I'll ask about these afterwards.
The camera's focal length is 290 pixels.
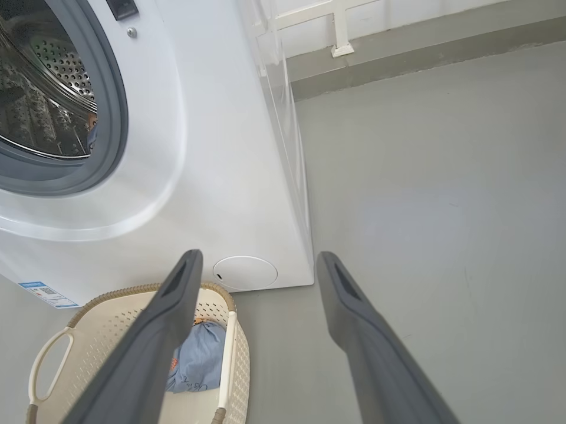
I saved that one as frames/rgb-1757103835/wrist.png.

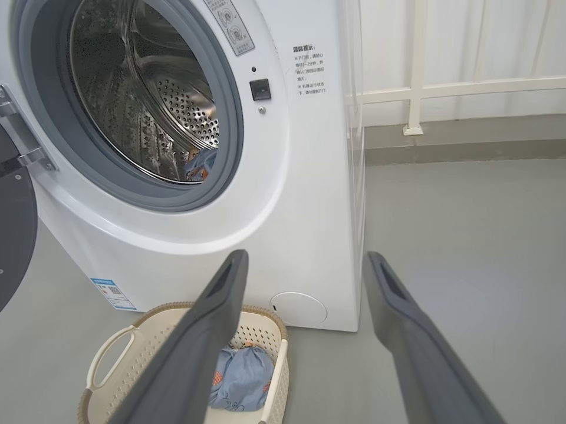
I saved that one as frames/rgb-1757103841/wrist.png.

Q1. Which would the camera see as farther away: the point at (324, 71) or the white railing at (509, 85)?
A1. The white railing at (509, 85) is farther.

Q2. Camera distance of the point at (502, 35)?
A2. Somewhere near 84.9 cm.

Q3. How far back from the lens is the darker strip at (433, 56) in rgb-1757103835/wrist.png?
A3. Its depth is about 90.9 cm.

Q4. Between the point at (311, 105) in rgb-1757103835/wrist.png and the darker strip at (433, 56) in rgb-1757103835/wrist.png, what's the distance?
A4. ~38.4 cm

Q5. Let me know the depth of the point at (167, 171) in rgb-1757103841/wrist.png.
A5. About 57.8 cm from the camera.

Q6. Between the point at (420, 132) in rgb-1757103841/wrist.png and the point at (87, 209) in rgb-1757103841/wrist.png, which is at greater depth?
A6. It would be the point at (420, 132) in rgb-1757103841/wrist.png.

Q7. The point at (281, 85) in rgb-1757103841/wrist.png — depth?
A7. 31.3 cm or so.

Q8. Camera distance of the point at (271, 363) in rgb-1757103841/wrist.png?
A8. About 46.6 cm.

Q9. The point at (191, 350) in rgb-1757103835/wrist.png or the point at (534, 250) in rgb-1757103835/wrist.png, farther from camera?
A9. My answer is the point at (534, 250) in rgb-1757103835/wrist.png.

